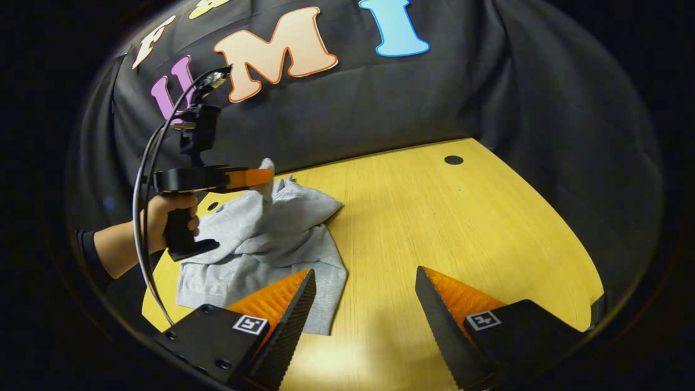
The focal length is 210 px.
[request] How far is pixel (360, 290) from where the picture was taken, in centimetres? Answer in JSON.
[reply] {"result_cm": 27.4}
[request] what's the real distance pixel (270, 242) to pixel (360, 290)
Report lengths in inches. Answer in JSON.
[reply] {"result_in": 7.7}
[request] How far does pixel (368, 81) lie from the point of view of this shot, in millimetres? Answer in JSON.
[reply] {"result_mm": 488}
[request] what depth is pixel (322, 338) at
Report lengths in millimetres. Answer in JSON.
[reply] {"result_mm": 215}
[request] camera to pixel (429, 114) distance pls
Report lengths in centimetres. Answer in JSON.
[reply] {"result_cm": 53.1}
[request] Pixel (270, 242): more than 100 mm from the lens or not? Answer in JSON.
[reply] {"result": true}
